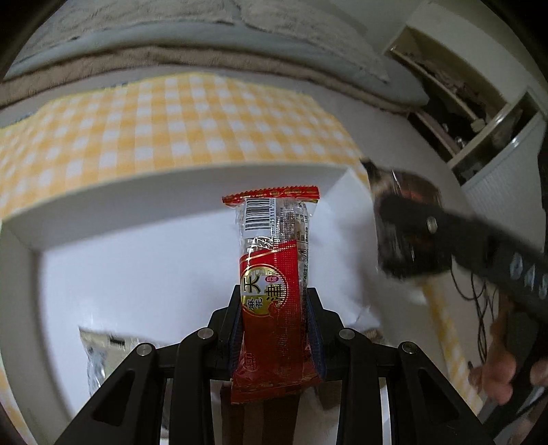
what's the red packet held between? two black gripper fingers
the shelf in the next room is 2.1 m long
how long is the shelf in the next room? the shelf in the next room is 2.1 m long.
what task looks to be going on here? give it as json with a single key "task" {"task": "moving packets into or out of a box with grippers"}
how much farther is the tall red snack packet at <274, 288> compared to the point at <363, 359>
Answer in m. 0.038
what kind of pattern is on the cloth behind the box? a checked pattern
